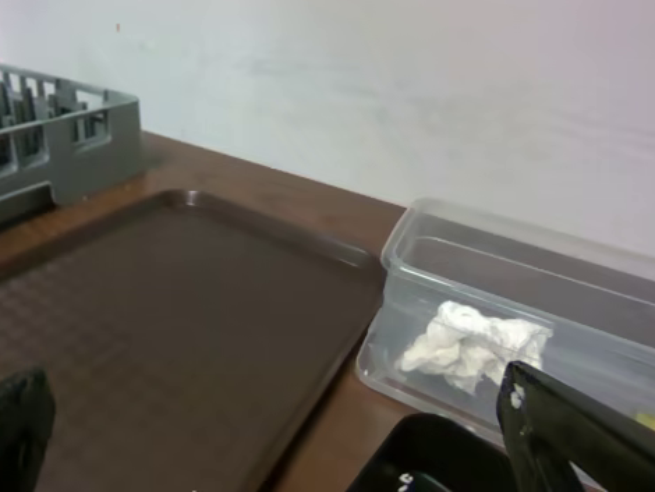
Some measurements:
Question: Is the dark brown tray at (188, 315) less than 40 centimetres from where the fingers end?
Answer: Yes

